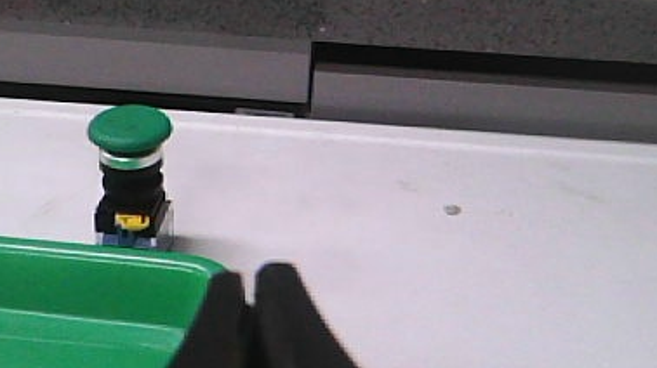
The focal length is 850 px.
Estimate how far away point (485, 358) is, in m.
0.369
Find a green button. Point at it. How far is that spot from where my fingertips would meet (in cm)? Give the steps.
Where the fingertips would meet: at (266, 334), depth ≈ 11.7 cm
Green button: at (124, 129), depth ≈ 38.7 cm
Ahead = object depth - fingertip depth = 38.7 - 11.7 = 27.0 cm
Right of the fingertips ≈ -5.8 cm
Down from the fingertips ≈ -1.8 cm
Distance = √(ahead² + right² + down²) = √(27.0² + (-5.8)² + (-1.8)²) = 27.7 cm
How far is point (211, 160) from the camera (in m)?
0.514
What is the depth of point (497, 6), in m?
0.499
